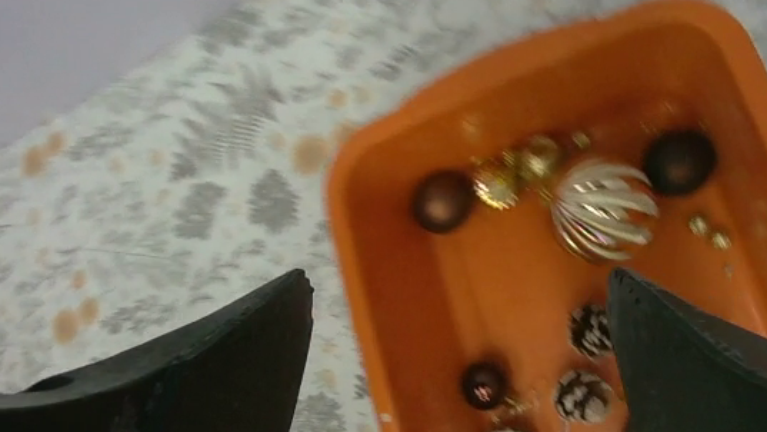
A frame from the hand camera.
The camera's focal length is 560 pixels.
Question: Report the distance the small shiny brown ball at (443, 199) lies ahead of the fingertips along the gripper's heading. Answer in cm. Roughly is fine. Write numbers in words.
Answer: twenty centimetres

